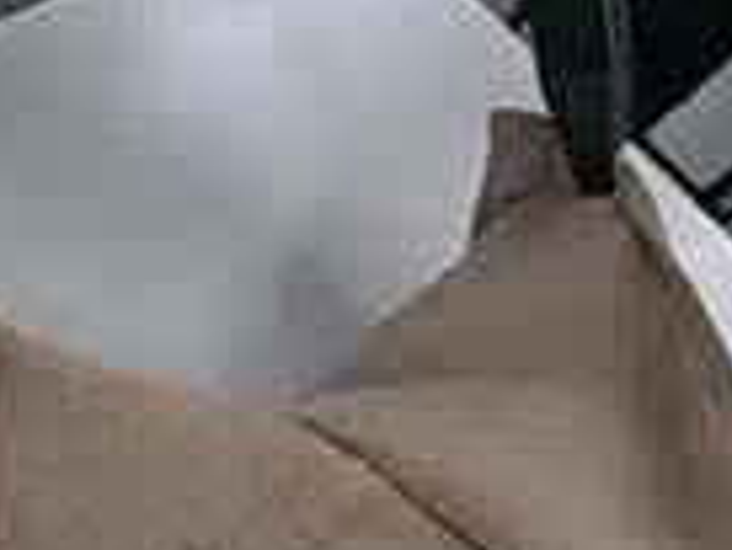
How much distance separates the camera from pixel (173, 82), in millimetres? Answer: 496 millimetres
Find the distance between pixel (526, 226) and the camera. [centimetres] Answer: 45.2 centimetres
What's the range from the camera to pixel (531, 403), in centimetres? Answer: 41.9 centimetres
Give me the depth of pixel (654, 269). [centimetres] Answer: 44.2 centimetres
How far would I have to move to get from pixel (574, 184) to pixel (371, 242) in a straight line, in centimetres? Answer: 9.9 centimetres
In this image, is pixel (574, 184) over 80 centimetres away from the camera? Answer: No
